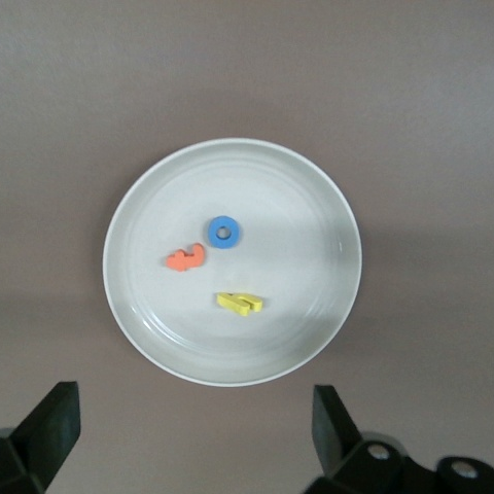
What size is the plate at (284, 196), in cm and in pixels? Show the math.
Real size: about 19.8 cm
Opposite edges: (102, 262), (361, 262)
Apparent size = 361 - 102 = 259 px
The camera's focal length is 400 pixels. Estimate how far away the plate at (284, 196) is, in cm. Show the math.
Depth = focal length * real size / apparent size = 400 * 19.8 / 259 = 30.6 cm
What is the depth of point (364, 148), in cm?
31.2
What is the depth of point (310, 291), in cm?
33.2
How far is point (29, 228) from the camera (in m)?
0.31
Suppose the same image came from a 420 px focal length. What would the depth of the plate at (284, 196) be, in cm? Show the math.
Depth = focal length * real size / apparent size = 420 * 19.8 / 259 = 32.1 cm
